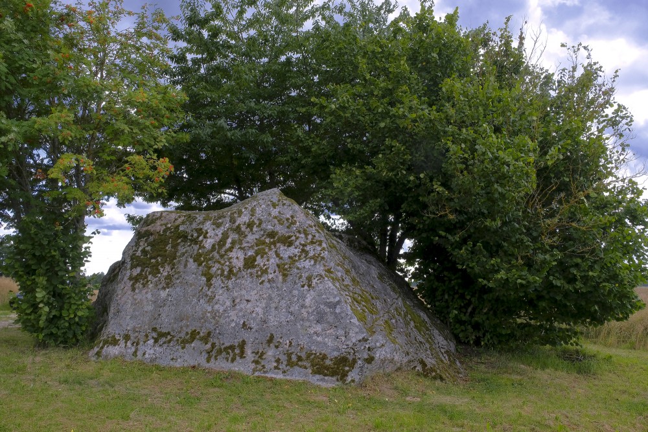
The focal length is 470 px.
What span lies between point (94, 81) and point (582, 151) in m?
10.3

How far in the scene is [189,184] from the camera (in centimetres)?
1547

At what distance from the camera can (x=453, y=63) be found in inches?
450

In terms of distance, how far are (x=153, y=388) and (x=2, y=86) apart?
21.4 ft

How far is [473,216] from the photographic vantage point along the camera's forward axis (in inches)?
384

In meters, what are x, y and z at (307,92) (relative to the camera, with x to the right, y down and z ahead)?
(-0.51, -3.79, 14.37)

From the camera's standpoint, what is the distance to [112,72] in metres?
10.8

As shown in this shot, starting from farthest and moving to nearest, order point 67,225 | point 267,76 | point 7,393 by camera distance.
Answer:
point 267,76 → point 67,225 → point 7,393

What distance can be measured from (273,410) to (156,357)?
2876mm

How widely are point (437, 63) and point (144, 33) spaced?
7301 millimetres

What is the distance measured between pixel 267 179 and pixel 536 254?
9.21 metres

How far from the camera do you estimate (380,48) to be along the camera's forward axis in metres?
12.0

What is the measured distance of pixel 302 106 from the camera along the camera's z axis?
46.9ft

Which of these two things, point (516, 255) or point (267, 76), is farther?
point (267, 76)

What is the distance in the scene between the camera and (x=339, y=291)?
831 cm

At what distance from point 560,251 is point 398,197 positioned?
3791mm

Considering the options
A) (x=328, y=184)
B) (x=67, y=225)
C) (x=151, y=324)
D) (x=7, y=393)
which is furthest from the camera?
(x=328, y=184)

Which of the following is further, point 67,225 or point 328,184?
point 328,184

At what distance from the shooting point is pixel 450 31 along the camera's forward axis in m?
11.2

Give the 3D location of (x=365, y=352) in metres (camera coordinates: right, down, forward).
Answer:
(0.69, 2.26, 7.78)

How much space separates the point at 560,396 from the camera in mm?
8133

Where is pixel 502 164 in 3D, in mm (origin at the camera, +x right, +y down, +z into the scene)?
(3182, -912, 8352)

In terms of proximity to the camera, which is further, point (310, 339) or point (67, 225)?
point (67, 225)
